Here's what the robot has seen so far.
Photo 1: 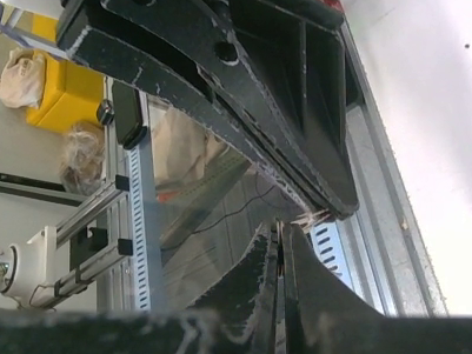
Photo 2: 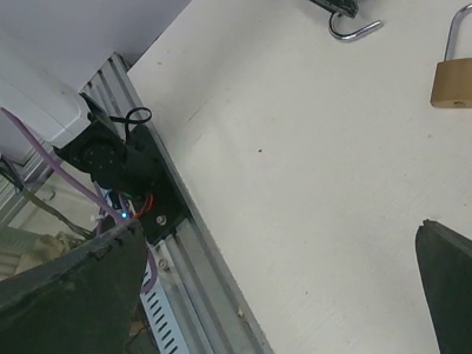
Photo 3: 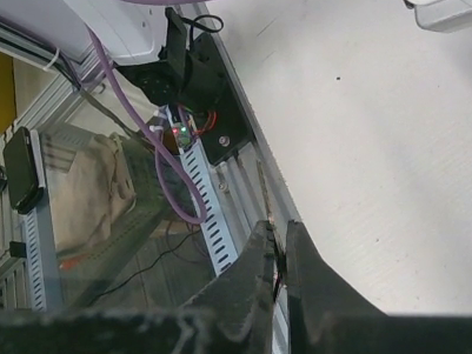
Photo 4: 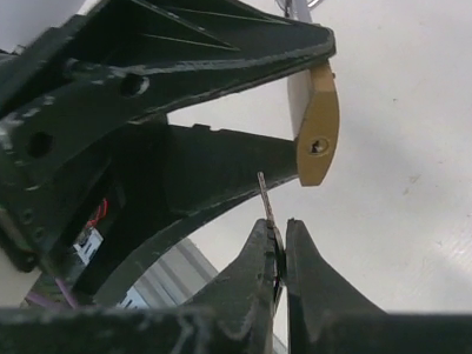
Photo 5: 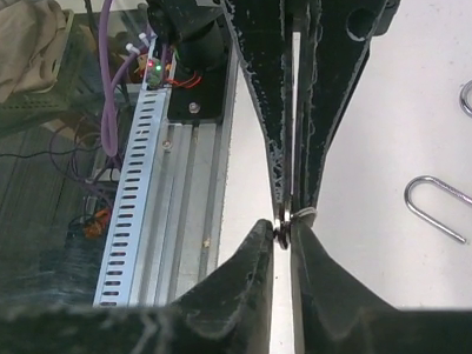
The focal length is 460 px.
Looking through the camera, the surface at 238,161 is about 20.9 inches away.
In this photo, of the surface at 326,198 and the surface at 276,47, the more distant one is the surface at 326,198.
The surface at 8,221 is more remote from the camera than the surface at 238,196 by 17.8 inches.
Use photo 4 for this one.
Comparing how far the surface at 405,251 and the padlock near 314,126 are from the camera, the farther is the surface at 405,251.
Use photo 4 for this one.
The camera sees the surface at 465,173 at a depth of 15.2 inches.
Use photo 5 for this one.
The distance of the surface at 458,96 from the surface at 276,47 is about 17.9 inches.
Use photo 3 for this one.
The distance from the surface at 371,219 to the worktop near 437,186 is 2.7 inches.
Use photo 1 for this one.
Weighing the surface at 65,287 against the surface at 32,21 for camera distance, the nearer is the surface at 65,287.
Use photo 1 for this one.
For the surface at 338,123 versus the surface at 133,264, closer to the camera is the surface at 338,123.
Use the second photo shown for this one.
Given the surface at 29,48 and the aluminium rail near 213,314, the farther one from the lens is the surface at 29,48.
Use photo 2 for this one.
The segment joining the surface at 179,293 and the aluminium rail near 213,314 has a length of 2.4 inches.
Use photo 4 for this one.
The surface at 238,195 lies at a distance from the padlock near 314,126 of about 2.0 inches.
